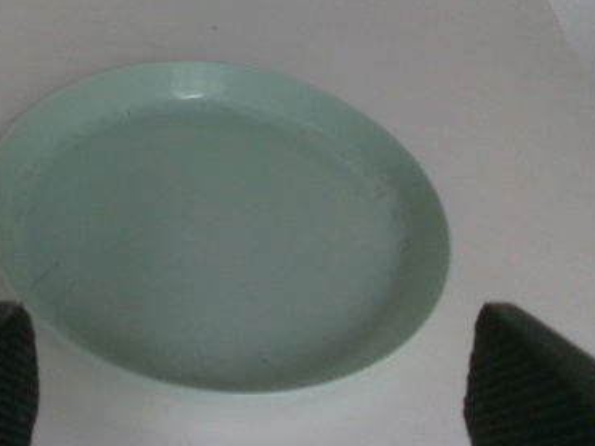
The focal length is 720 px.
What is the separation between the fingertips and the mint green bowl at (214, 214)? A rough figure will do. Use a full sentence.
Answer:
Measured at the fingertips, my distance to the mint green bowl is 8 inches.
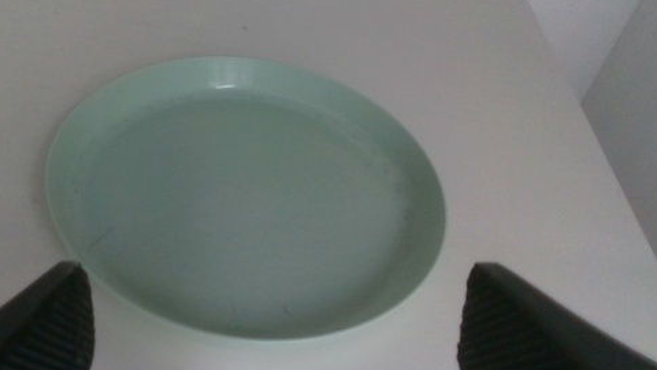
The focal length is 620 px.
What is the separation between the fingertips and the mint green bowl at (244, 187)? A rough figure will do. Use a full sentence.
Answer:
Measured at the fingertips, my distance to the mint green bowl is 8 inches.
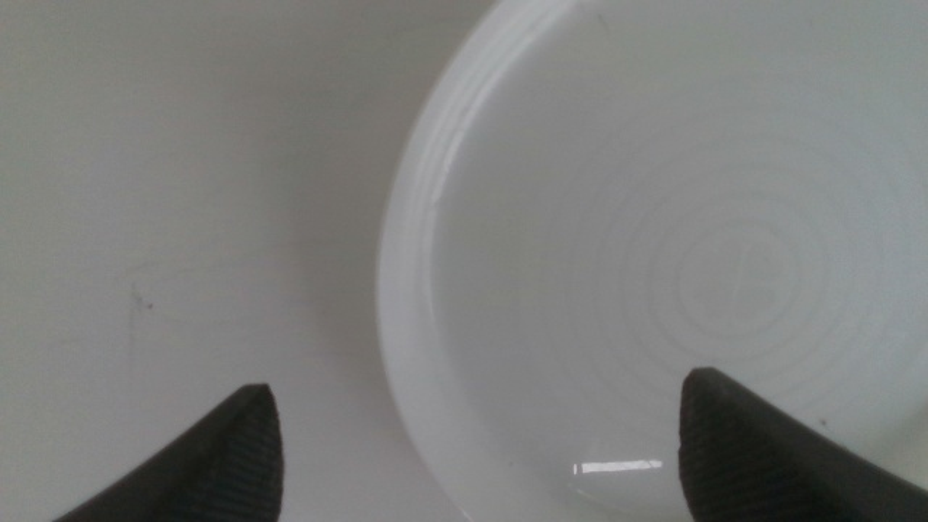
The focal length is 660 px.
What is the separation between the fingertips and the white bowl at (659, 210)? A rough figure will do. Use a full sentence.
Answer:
Measured at the fingertips, my distance to the white bowl at (659, 210) is 3 inches.
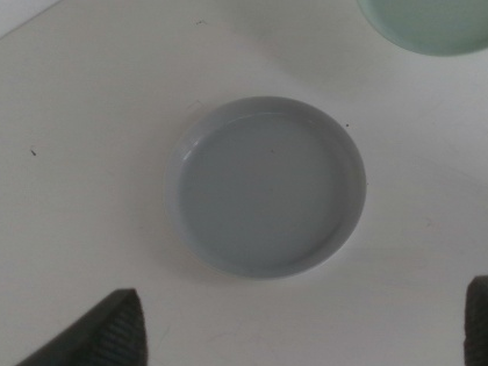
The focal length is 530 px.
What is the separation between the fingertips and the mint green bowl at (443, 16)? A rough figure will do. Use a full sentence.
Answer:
Measured at the fingertips, my distance to the mint green bowl is 17 inches.
